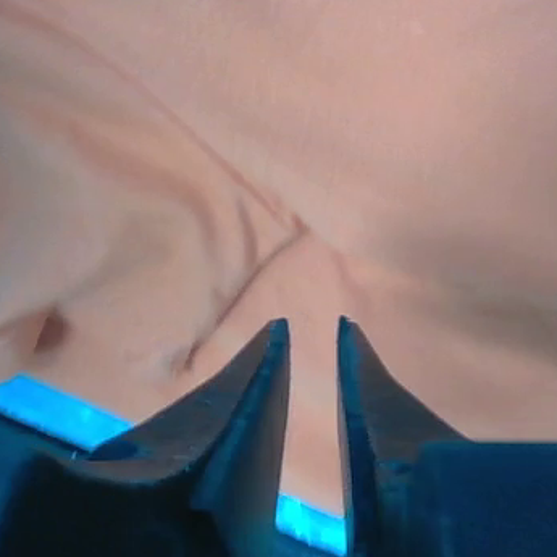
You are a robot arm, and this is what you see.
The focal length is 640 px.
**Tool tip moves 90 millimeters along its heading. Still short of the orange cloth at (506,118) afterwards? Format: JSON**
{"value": false}

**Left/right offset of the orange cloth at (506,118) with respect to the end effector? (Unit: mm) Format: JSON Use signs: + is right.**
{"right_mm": 53}

